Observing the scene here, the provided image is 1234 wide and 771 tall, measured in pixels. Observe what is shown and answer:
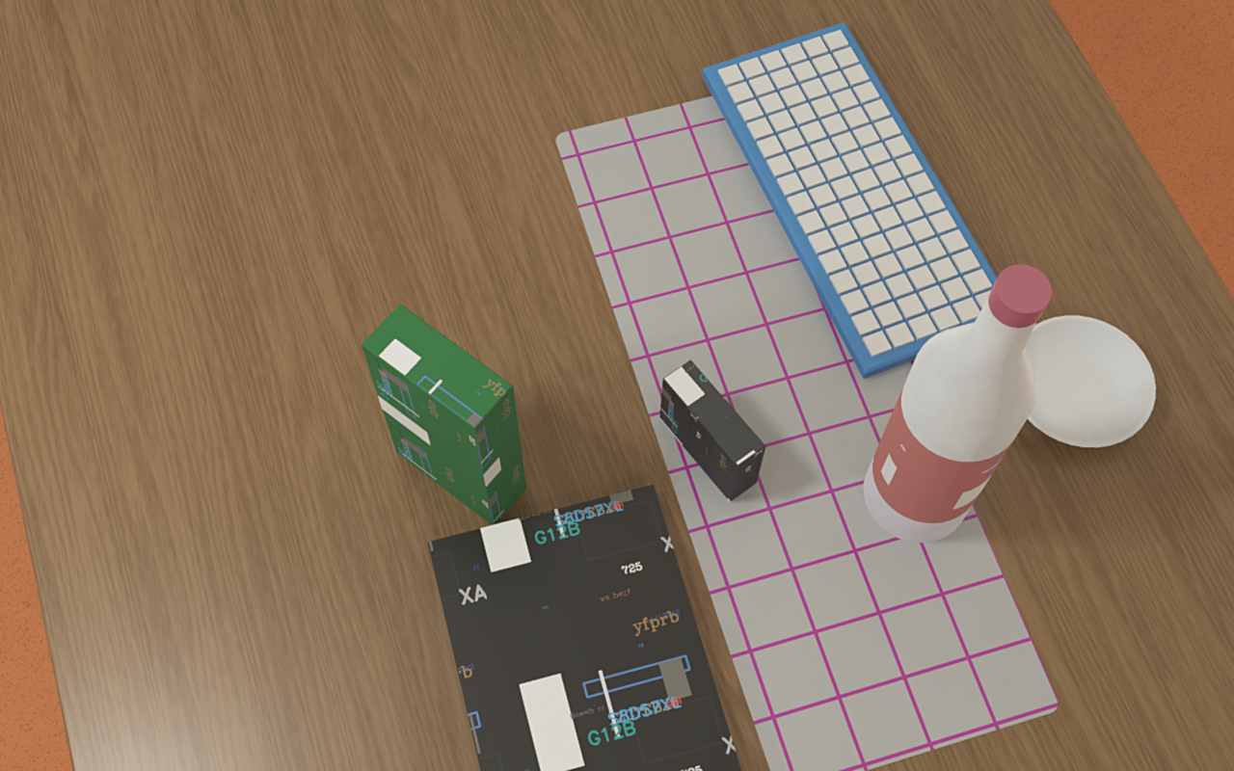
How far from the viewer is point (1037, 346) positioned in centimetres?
109.8

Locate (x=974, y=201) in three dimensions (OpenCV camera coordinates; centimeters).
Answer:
(28.4, -14.6, 116.5)

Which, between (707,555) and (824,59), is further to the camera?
(824,59)

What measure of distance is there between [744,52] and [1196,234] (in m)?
0.987

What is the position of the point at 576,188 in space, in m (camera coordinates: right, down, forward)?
(-0.032, -0.157, 1.168)

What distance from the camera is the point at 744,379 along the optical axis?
3.596 ft

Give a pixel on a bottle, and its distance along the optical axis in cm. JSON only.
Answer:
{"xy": [958, 413], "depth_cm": 86.5}

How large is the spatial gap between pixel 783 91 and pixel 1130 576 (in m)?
0.465

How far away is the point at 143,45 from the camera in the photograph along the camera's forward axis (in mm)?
1226

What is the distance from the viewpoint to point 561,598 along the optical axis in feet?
3.297

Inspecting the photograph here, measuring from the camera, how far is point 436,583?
1.026 m

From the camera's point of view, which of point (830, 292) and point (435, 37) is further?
point (435, 37)

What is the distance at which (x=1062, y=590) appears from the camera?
1.027m

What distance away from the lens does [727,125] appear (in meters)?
1.195

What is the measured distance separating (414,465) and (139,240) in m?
0.295

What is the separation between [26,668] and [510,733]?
37.44 inches

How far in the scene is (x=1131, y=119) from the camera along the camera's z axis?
2031 millimetres

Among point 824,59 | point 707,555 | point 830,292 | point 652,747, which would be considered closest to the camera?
point 652,747
